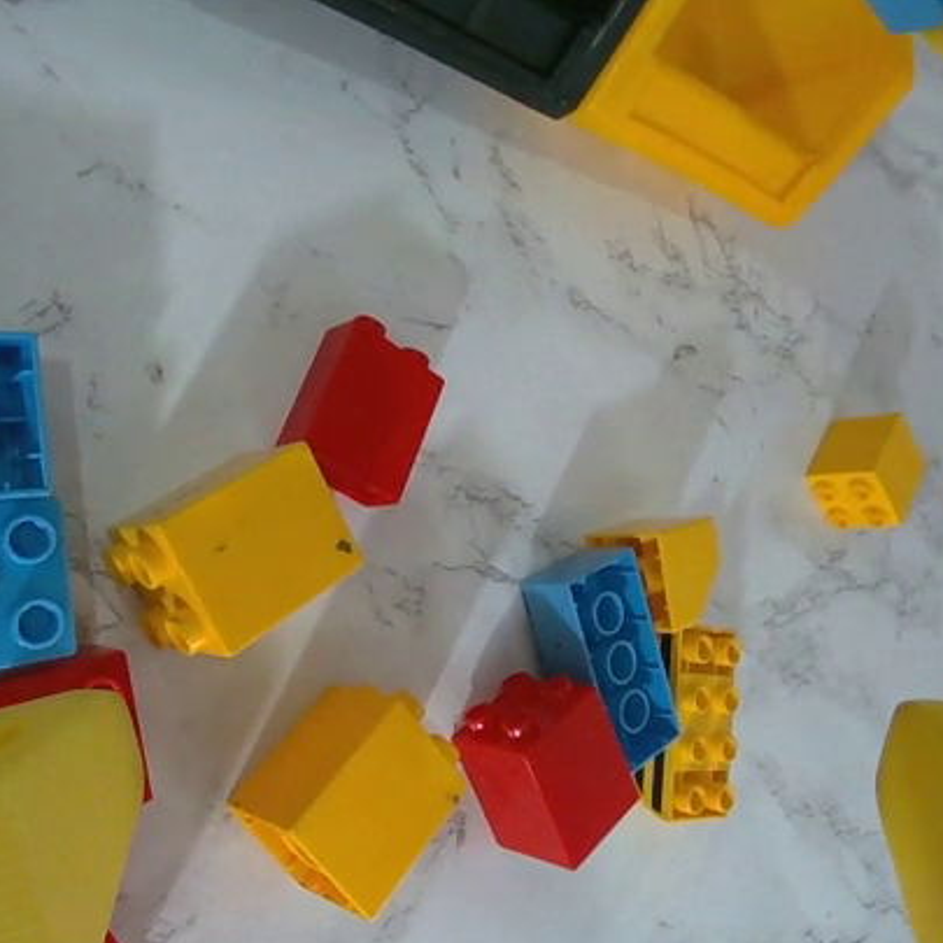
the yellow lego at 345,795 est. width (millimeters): 50
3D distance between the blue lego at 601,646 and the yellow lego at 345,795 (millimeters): 100
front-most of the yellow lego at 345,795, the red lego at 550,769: yellow lego
